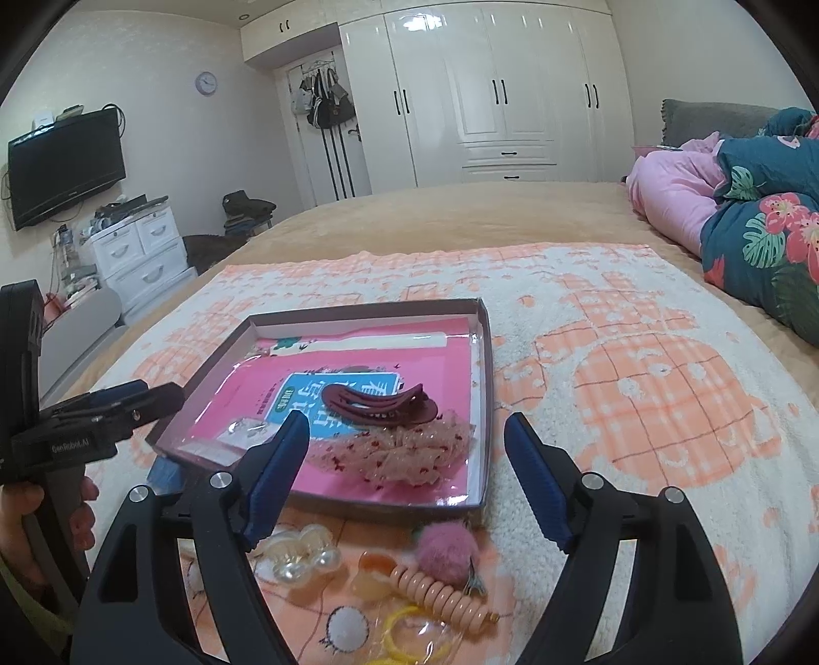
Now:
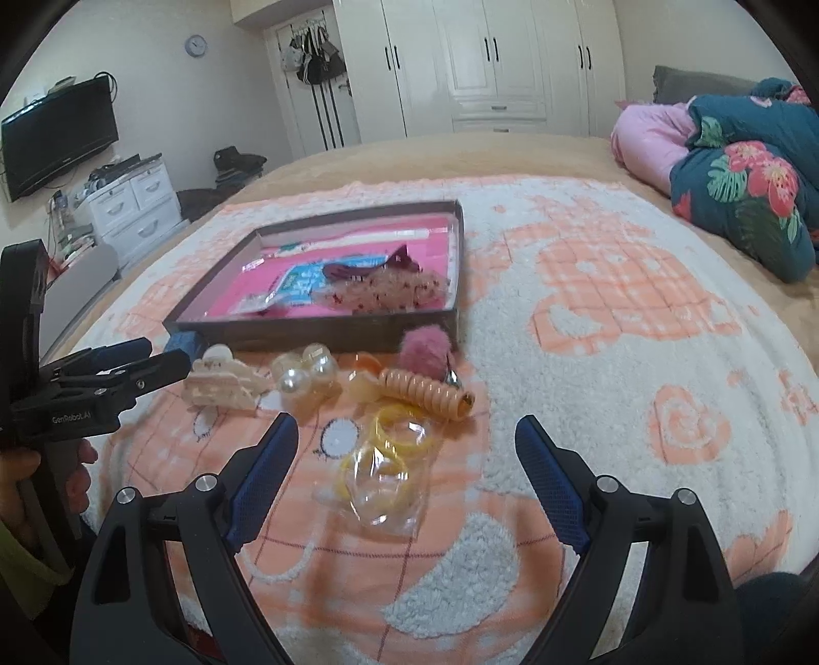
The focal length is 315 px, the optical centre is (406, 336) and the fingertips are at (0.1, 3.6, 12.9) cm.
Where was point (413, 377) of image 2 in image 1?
[431, 586]
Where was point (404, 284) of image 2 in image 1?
[419, 446]
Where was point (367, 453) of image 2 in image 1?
out of view
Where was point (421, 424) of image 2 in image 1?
[438, 625]
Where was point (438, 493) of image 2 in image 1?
out of view
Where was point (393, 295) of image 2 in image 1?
[406, 459]
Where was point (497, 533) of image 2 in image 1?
out of view
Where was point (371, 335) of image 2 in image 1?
[381, 517]
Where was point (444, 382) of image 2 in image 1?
[466, 591]
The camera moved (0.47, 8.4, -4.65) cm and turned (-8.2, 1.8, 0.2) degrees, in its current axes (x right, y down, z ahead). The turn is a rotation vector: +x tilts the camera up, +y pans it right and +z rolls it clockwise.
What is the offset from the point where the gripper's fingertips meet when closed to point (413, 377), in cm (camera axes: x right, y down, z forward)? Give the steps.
In image 1: (431, 586)
Lens distortion: too large to triangulate
Depth by eye ≈ 18.3 cm
Right of the camera = (x − centre x) × depth ÷ focal length = (413 − 406) × 18.3 ÷ 315 = 0.4 cm
Down from the camera = (y − centre y) × depth ÷ focal length = (377 − 336) × 18.3 ÷ 315 = 2.4 cm
Offset = (right, down, depth) − fingertips = (0.4, 2.4, 18.3) − (0.1, 3.6, 12.9) = (0.3, -1.2, 5.4) cm
Would closing now pinch that exact spot? no
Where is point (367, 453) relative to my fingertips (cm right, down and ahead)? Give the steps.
In image 1: out of view, so can't triangulate
Depth by eye ≈ 15.1 cm
Right of the camera ≈ -2.0 cm
Down from the camera ≈ 6.0 cm
Offset = (right, down, depth) − fingertips = (-2.0, 6.0, 15.1) − (0.1, 3.6, 12.9) = (-2.1, 2.4, 2.2) cm
Would closing now pinch that exact spot? no
